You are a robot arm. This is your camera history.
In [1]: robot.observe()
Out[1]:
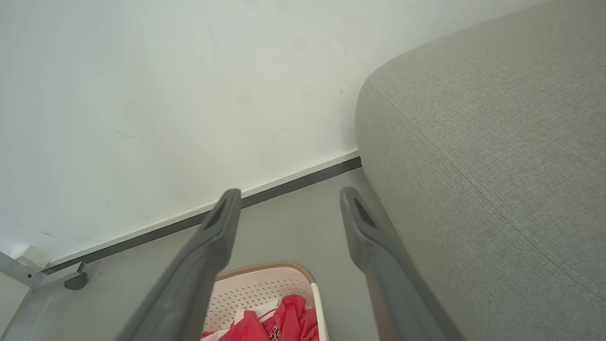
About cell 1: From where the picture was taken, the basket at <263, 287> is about 498 mm away.
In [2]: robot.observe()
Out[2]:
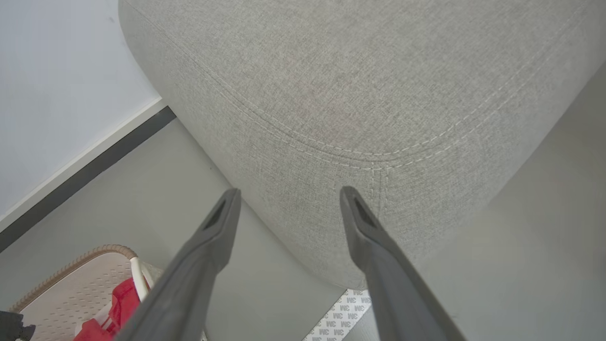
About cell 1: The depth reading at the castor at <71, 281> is 761 mm.
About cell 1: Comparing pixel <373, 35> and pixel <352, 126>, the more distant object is pixel <352, 126>.
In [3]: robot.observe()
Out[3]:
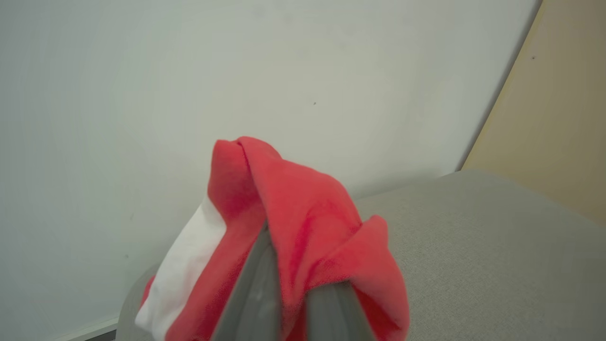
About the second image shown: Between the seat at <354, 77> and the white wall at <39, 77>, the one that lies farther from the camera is the white wall.
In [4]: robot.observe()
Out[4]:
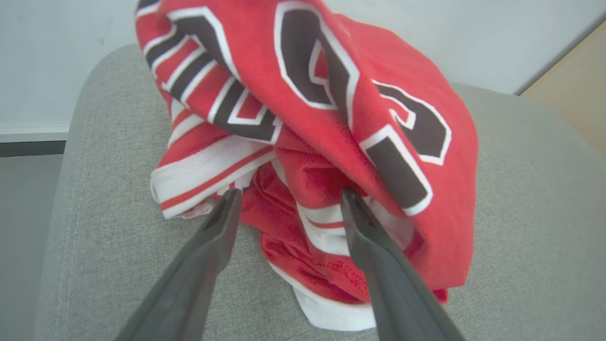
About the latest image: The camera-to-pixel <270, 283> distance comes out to 132 mm.
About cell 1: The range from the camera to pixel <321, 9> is 549 mm.
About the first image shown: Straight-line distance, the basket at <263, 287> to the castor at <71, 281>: 749 mm.
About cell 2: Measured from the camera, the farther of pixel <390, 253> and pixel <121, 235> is pixel <121, 235>.
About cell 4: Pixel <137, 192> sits 144 mm from the camera.
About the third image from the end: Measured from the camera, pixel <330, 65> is 163 mm away.
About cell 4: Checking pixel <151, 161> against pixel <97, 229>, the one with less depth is pixel <97, 229>.
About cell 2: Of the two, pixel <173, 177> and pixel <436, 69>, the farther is pixel <173, 177>.
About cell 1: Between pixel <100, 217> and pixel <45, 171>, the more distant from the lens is pixel <100, 217>.
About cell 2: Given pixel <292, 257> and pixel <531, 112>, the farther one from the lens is pixel <292, 257>.
